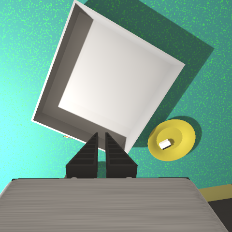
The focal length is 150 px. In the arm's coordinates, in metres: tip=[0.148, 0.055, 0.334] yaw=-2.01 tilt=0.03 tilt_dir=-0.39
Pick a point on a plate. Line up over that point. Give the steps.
Plate: pixel (176, 137)
Going straight down, the gripper lands at: (101, 88)
Gap right in the image ~ 0.255 m
Gap up in the image ~ -0.167 m
Image right, in the arm's axes = (cos(yaw), sin(yaw)) = (cos(-2.01), sin(-2.01)) = (-0.425, -0.905)
Image up, in the arm's axes = (-sin(yaw), cos(yaw)) = (0.905, -0.425)
Move = gap right * image right + gap up * image up = 0.255 * (-0.425, -0.905) + (-0.167) * (0.905, -0.425) = (-0.260, -0.160) m
Goal = tip + move = (0.148, 0.055) + (-0.260, -0.160) = (-0.112, -0.105) m
Length of the move = sqrt((-0.260)**2 + (-0.160)**2) = 0.305 m
Already lined up (within 0.02 m)? 0.305 >= 0.02, so no
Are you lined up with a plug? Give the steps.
Plug: pixel (164, 144)
Going straight down, the gripper lands at: (101, 88)
Gap right in the image ~ 0.213 m
Gap up in the image ~ -0.186 m
Image right, in the arm's axes = (cos(yaw), sin(yaw)) = (cos(-2.01), sin(-2.01)) = (-0.425, -0.905)
Image up, in the arm's axes = (-sin(yaw), cos(yaw)) = (0.905, -0.425)
Move = gap right * image right + gap up * image up = 0.213 * (-0.425, -0.905) + (-0.186) * (0.905, -0.425) = (-0.259, -0.114) m
Goal = tip + move = (0.148, 0.055) + (-0.259, -0.114) = (-0.111, -0.059) m
Length of the move = sqrt((-0.259)**2 + (-0.114)**2) = 0.283 m
Lined up (within 0.02 m)? 0.283 >= 0.02, so no
